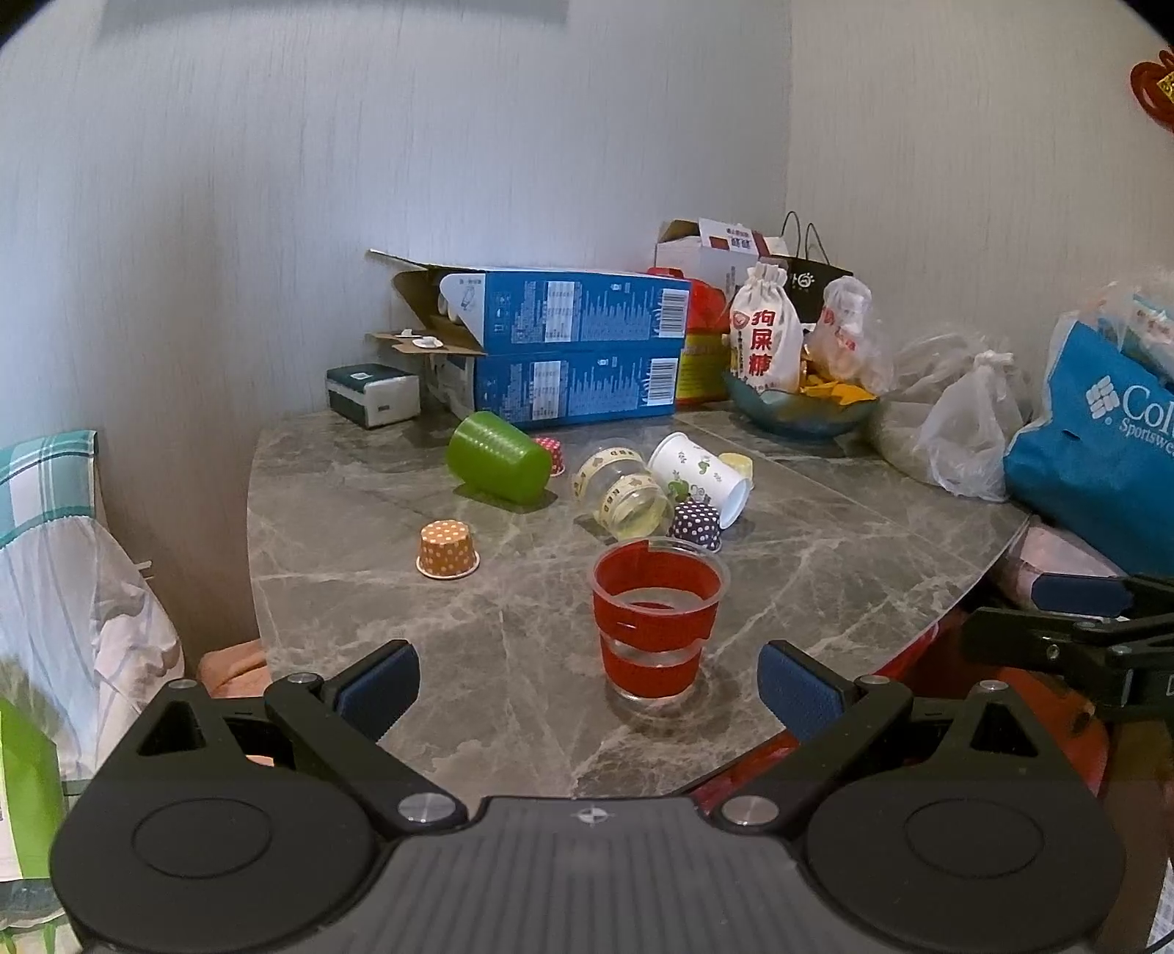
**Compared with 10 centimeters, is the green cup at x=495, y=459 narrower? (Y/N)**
Y

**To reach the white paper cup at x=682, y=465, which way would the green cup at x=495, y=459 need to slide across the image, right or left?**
right

